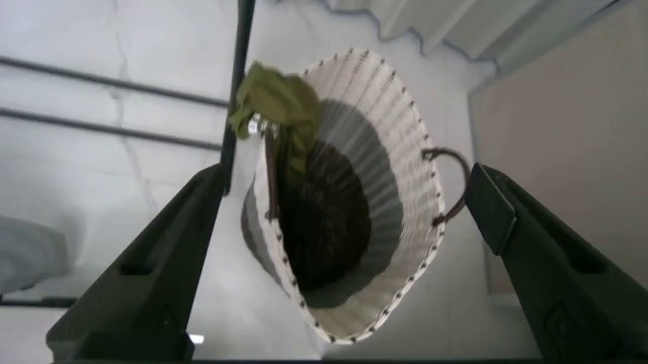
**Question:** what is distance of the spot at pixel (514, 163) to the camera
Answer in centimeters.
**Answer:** Close to 108.1 centimeters.

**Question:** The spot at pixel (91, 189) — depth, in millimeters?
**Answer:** Estimated at 819 millimeters.

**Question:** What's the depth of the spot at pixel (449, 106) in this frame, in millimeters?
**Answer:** About 1276 millimeters.

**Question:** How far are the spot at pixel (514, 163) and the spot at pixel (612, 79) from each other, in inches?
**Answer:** Approximately 13.2 inches.

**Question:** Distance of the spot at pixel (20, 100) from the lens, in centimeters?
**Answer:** Its depth is about 83.0 centimeters.

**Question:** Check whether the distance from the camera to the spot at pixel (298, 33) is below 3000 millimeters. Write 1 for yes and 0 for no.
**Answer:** 1

